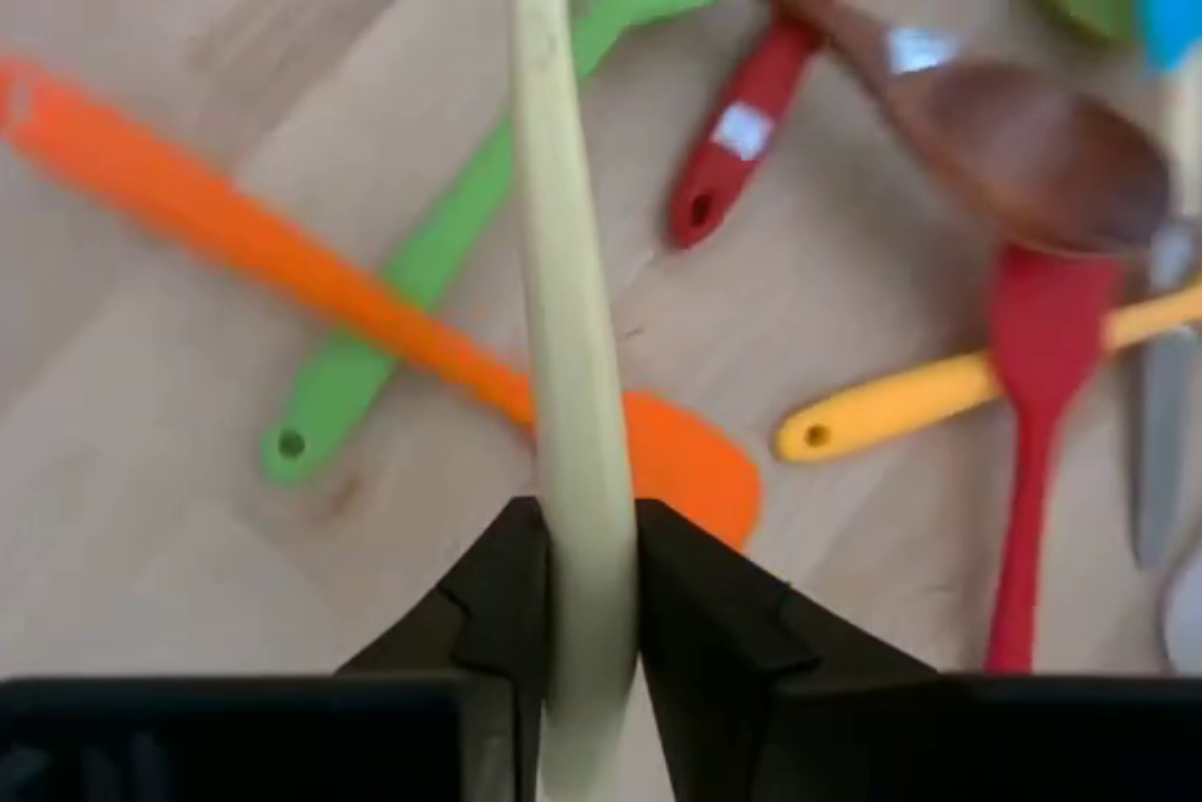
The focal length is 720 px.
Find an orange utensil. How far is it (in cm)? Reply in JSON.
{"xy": [695, 486], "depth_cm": 19.5}
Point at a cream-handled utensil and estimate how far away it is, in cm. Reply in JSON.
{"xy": [582, 444], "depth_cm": 9.1}
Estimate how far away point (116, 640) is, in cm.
16.9
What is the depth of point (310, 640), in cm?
17.8
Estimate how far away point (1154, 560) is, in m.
0.226
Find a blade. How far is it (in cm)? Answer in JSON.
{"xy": [1169, 353], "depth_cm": 22.5}
